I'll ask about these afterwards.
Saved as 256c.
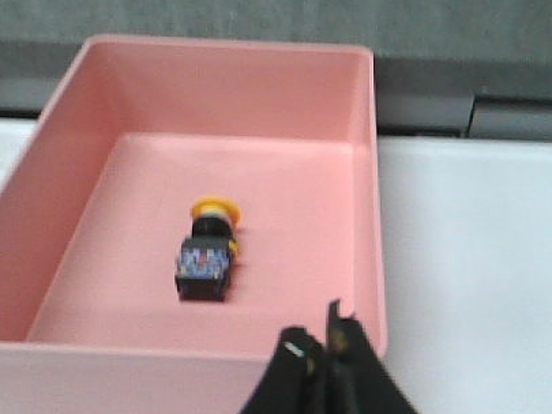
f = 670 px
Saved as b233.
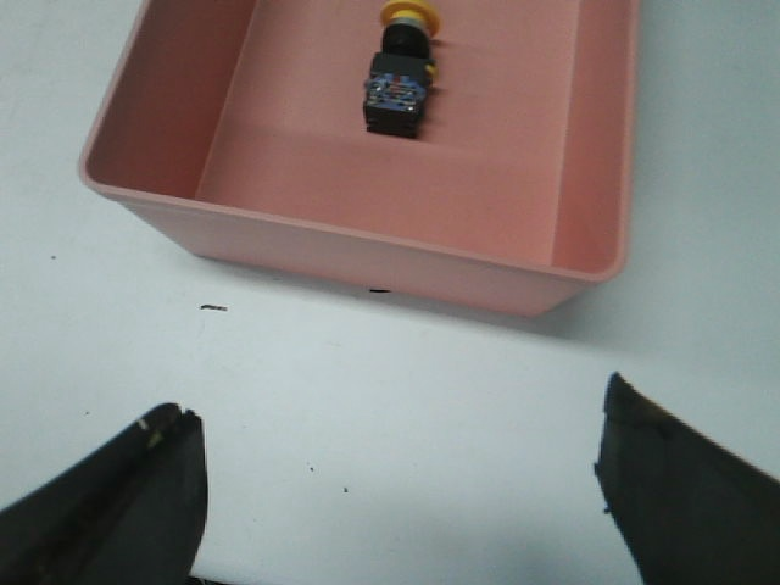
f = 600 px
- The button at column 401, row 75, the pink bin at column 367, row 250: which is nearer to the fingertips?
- My pick is the pink bin.
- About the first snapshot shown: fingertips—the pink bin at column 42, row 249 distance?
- Roughly 40.3 cm.
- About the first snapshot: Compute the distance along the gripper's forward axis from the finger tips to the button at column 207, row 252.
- Something like 33.0 cm.
